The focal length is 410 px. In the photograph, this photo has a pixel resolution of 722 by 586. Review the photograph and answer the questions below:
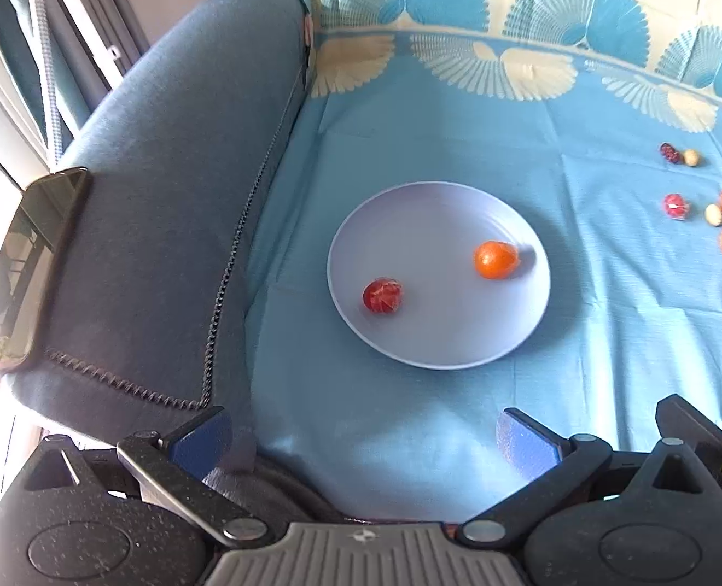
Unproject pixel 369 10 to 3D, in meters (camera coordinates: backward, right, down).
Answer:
(-0.515, 0.011, -0.435)

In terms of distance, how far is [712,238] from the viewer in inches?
13.92

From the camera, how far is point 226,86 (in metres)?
0.365

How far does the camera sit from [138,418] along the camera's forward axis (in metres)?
0.218

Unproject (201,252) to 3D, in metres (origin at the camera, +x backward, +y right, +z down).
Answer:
(-0.305, -0.126, -0.033)

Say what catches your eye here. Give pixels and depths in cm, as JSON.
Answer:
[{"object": "orange fruit", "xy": [496, 259], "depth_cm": 33.7}, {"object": "plate", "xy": [450, 341], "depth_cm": 32.6}, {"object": "red fruit", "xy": [383, 296], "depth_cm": 33.2}]

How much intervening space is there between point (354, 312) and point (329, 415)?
0.284 feet

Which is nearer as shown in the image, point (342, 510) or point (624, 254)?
point (342, 510)

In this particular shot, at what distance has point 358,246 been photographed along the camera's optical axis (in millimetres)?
372

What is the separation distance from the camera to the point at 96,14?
22.19 inches

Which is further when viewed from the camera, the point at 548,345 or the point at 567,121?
the point at 567,121

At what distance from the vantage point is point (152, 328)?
247mm

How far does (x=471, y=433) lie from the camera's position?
293 millimetres

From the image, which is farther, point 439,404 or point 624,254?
point 624,254

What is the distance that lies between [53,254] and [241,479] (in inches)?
8.04

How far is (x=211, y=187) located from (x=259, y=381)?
0.169 metres

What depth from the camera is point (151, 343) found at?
0.243 metres

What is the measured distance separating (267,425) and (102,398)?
0.433 feet
